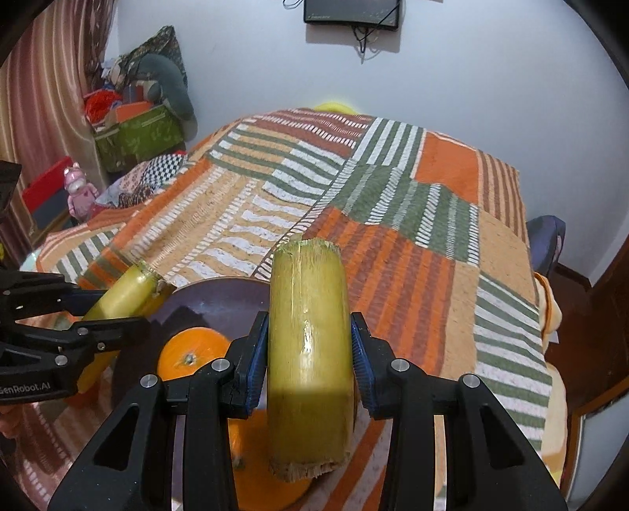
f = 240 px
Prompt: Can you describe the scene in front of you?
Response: Your black gripper is holding an upright yellow-green cylindrical piece above a dark purple dish with orange round fruit. Behind it is a large surface covered in a multicoloured fabric, with a pale wall beyond. Toys and boxes are piled up on the left near a striped curtain.

Prompt: How far does the surface at [373, 251] lie from the point of view of this shot? Give it in centimetres. Answer in a sentence.
Response: The camera is 24.3 cm from the surface at [373, 251].

Prompt: Relative to the camera, is the surface at [432, 83] nearer than the plate located at [220, 298]?
Response: no

Prompt: Under 200 cm from the camera, the green box located at [137, 137]?
Response: yes

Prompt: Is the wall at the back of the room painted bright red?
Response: No, the wall at the back is a pale, whitish blue-grey colour.

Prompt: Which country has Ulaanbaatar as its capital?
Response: Ulaanbaatar is the capital of Mongolia.

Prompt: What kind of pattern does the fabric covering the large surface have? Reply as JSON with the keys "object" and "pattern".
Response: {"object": "fabric cover", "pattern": "patchwork of striped blocks"}

